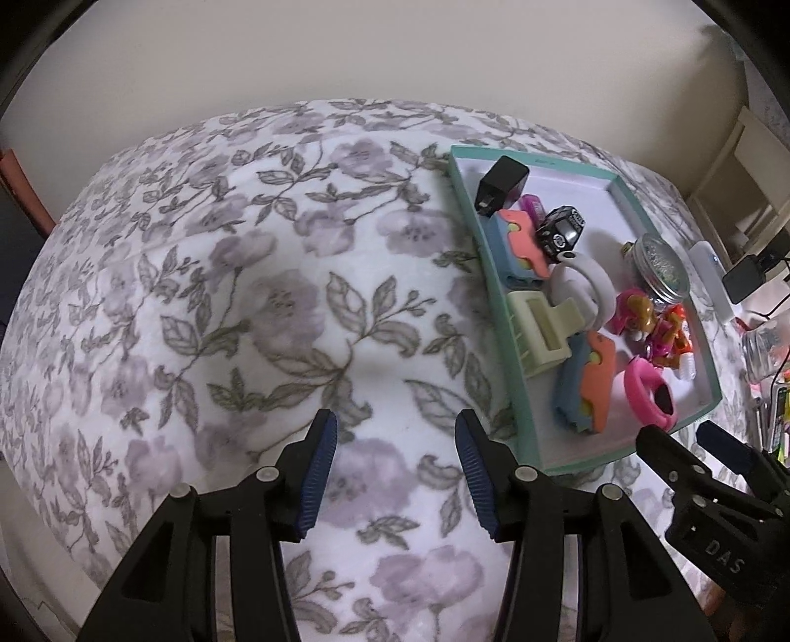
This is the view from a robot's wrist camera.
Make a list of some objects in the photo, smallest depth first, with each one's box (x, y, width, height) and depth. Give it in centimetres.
white plastic ring: [549, 251, 68, 79]; 16.7 cm
colorful toy figurine: [609, 288, 48, 52]; 17.6 cm
black toy car: [536, 206, 49, 56]; 20.0 cm
blue and orange block: [483, 210, 66, 79]; 20.6 cm
purple plastic object: [517, 194, 30, 35]; 24.3 cm
teal-rimmed white tray: [449, 146, 273, 329]; 26.2 cm

